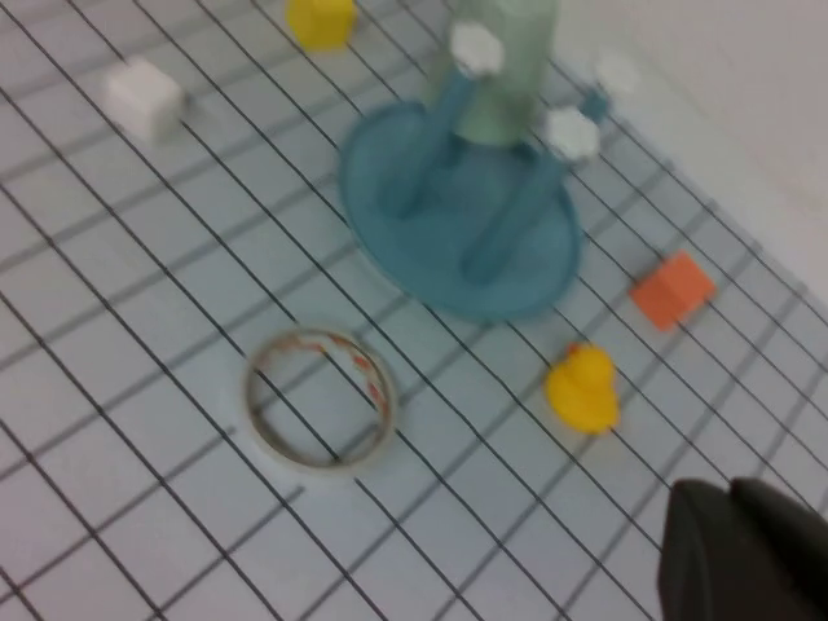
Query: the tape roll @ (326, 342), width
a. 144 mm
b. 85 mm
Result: b
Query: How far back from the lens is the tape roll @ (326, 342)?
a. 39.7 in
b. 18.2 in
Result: b
